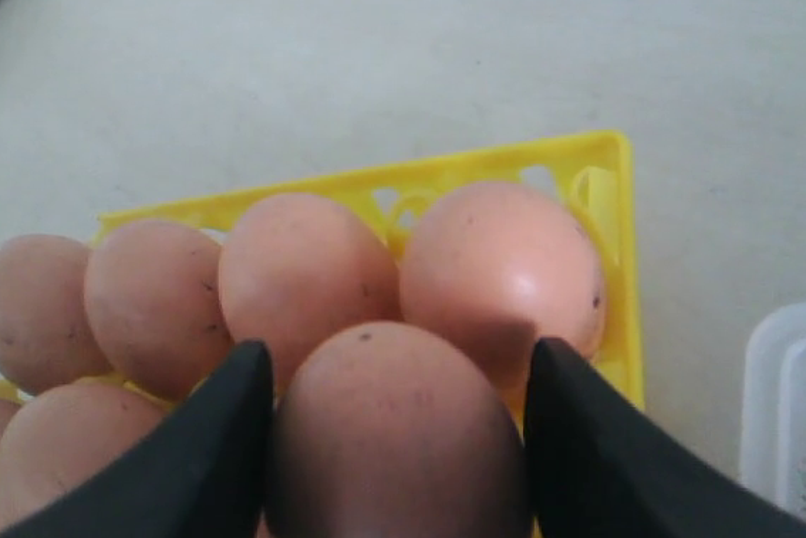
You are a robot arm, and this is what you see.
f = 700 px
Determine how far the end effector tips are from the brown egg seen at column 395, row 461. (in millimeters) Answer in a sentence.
The brown egg seen at column 395, row 461 is located 29 mm from the end effector's fingertips.
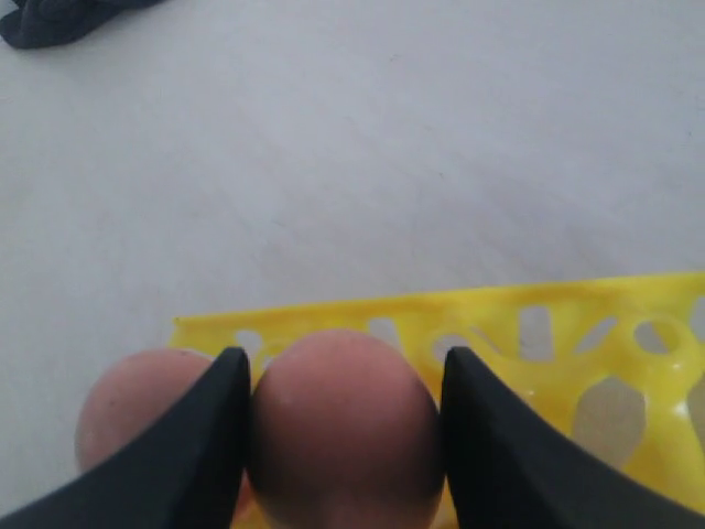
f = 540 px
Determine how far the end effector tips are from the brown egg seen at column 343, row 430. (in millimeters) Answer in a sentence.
The brown egg seen at column 343, row 430 is located 25 mm from the end effector's fingertips.
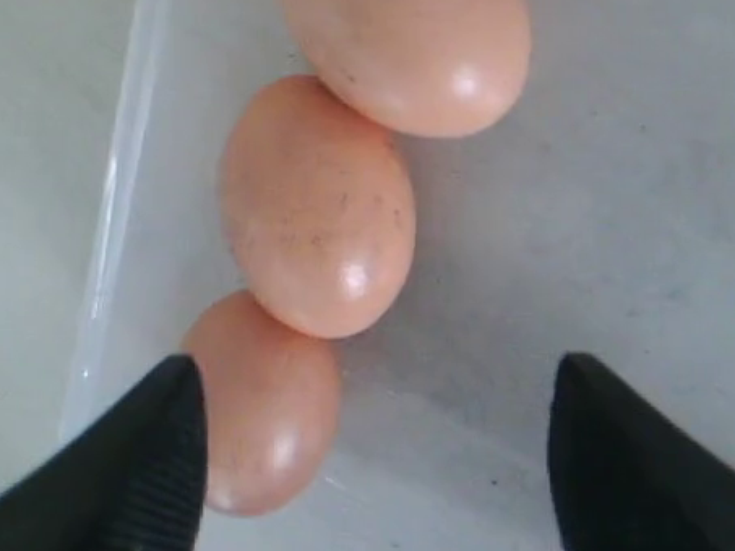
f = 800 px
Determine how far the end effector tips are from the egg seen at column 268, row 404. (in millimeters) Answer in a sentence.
The egg seen at column 268, row 404 is located 58 mm from the end effector's fingertips.
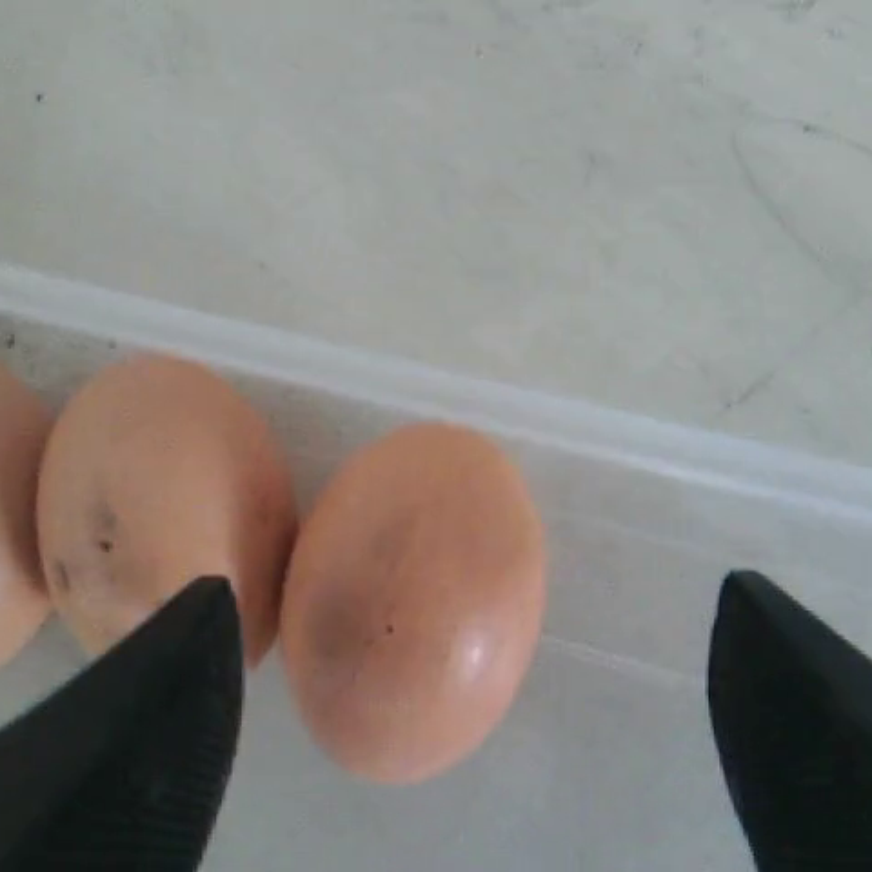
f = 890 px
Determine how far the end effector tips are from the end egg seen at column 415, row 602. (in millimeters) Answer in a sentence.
The end egg seen at column 415, row 602 is located 13 mm from the end effector's fingertips.
